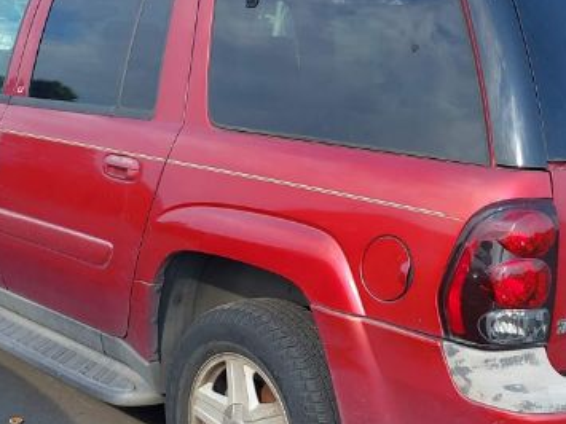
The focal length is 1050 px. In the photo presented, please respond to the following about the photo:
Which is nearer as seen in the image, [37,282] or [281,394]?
[281,394]

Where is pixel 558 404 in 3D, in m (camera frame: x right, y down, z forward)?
(0.73, 0.51, 2.75)

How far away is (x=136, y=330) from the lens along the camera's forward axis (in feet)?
12.7

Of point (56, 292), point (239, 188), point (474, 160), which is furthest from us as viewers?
point (56, 292)

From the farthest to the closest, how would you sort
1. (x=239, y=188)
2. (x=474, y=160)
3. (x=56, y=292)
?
(x=56, y=292), (x=239, y=188), (x=474, y=160)

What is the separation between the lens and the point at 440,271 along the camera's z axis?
2794 mm

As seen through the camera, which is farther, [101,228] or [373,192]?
[101,228]

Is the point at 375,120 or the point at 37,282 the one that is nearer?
the point at 375,120

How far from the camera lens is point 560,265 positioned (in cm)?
281

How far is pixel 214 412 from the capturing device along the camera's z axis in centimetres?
354

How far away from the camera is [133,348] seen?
3.90 meters

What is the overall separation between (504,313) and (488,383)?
0.63 feet

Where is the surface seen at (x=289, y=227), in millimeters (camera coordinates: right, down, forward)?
(20, 46, 3182)

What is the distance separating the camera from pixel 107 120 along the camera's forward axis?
3.98 meters

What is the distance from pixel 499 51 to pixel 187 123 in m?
1.24

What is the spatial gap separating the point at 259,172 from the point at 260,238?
218 mm

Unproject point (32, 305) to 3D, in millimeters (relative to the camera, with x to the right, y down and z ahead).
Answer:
(-1062, 396, 4457)

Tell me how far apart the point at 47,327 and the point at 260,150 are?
1558 millimetres

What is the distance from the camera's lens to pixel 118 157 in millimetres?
3838

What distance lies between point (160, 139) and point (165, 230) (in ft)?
1.13

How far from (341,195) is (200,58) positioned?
3.15 feet

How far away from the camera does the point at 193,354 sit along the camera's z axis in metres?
3.57

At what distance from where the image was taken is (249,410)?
3429 mm
